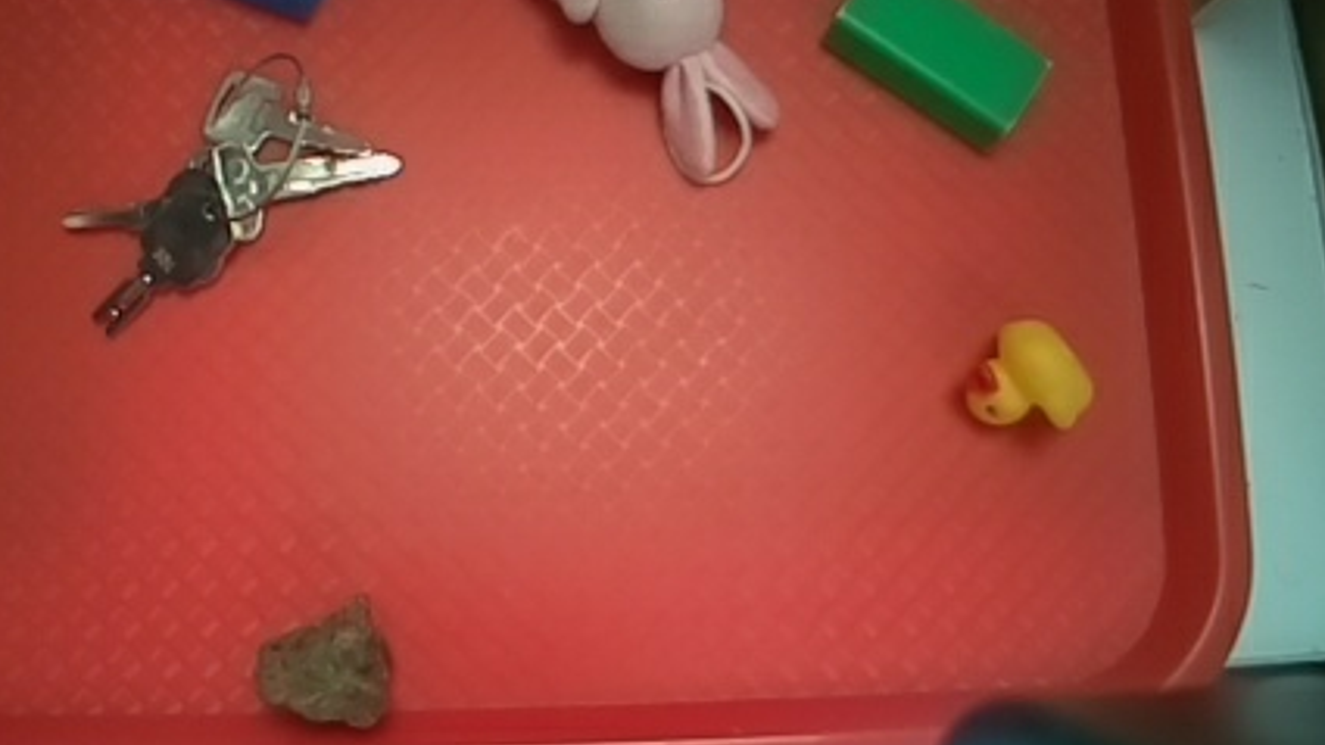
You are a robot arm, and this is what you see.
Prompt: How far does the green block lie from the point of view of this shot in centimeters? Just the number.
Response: 30.0

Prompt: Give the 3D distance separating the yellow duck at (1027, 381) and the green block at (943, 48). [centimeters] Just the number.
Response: 10.3

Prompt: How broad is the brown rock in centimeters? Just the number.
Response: 3.7

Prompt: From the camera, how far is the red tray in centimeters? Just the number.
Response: 29.6

